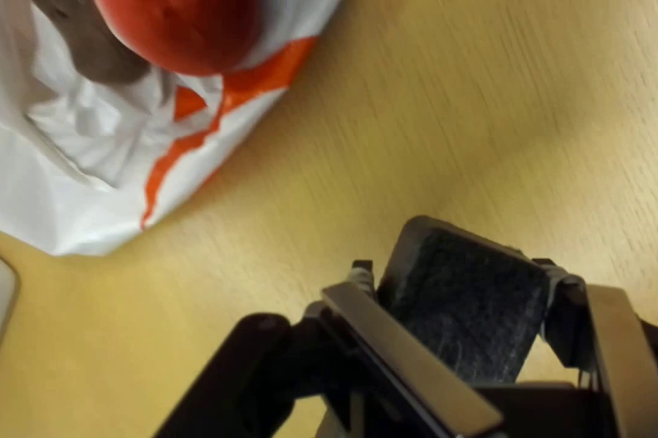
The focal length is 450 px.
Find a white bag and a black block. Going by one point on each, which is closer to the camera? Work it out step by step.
White bag: at (45, 191), depth: about 31.7 cm
Black block: at (471, 298), depth: about 13.9 cm
Compare the depths: 13.9 < 31.7
Closer: black block
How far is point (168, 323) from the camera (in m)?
0.35
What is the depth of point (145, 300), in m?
0.36
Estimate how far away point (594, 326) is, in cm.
11.3
